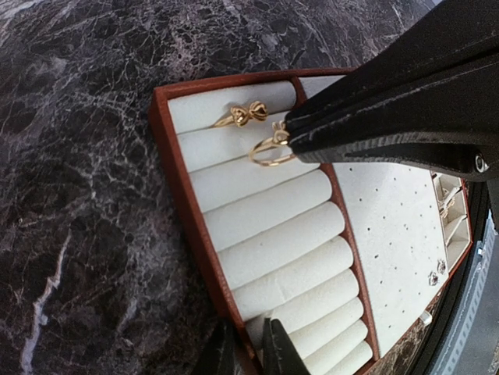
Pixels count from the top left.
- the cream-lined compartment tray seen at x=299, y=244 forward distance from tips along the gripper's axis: 2 cm
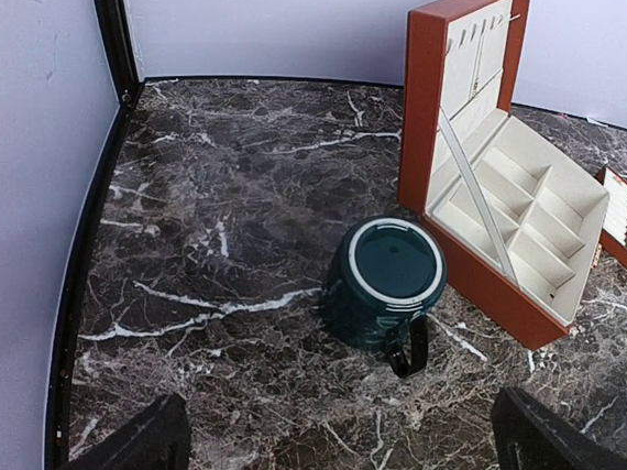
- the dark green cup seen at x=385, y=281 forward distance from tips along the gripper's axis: 15 cm
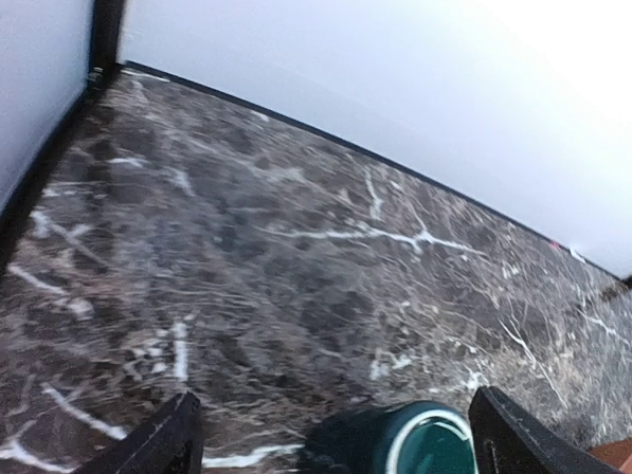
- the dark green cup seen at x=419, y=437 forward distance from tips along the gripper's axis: 4 cm
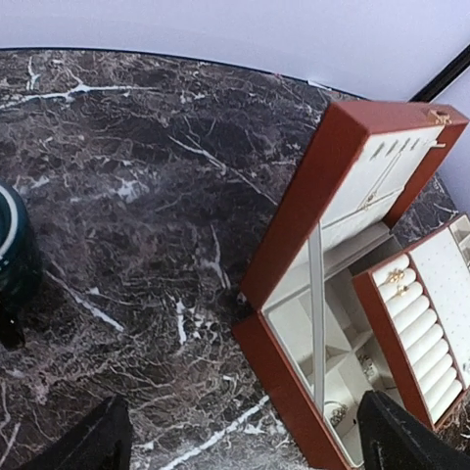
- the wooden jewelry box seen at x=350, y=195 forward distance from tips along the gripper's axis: 18 cm
